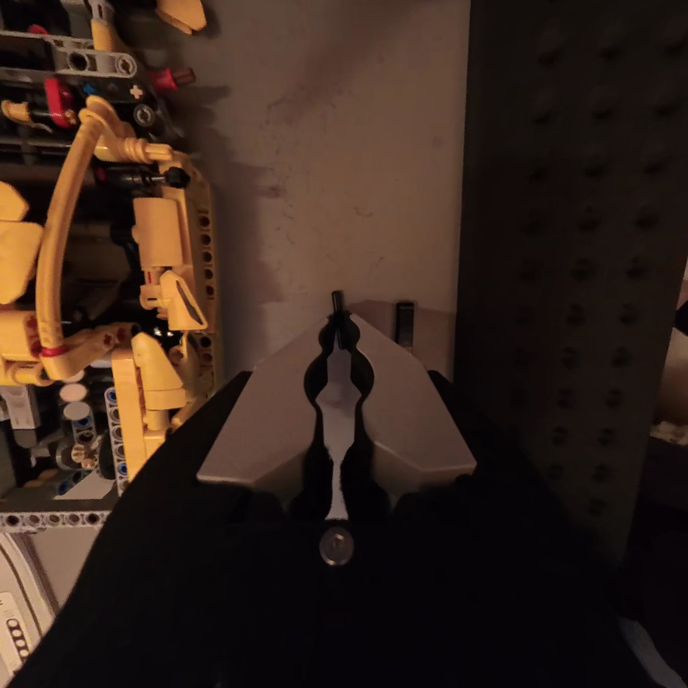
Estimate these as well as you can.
The camera is separated from pixel (263,485) by six centimetres.
With pixel (413,409) set to zero depth, pixel (681,379) sits at nine centimetres.
From pixel (314,297) to pixel (75,245) it is ten centimetres.
The camera is separated from pixel (5,116) by ten centimetres.
Pixel (573,355) sits fourteen centimetres from the camera.
In camera coordinates, pixel (75,245) has a depth of twelve centimetres.
By my estimate, pixel (314,297) is fifteen centimetres from the camera.
